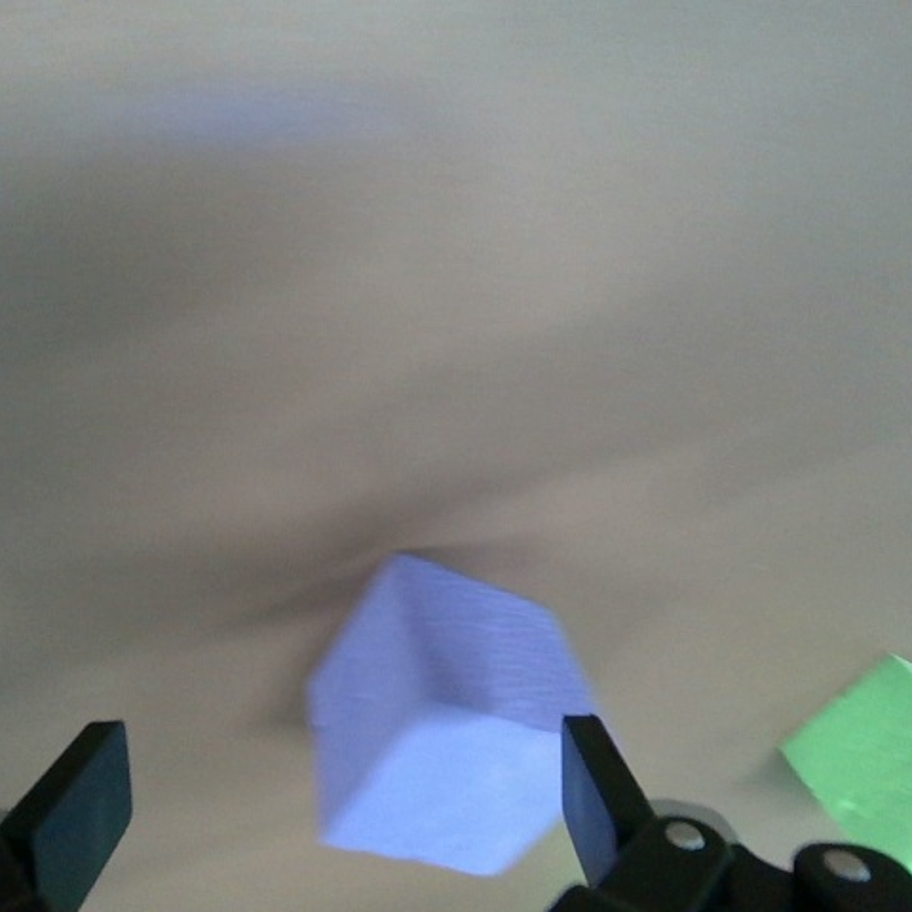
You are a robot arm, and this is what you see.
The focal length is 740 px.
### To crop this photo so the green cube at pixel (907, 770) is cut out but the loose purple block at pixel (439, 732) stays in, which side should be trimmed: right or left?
right

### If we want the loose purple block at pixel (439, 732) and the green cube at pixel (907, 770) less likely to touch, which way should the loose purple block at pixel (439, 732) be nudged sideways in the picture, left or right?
left

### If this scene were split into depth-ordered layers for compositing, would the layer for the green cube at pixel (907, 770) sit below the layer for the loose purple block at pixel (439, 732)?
yes

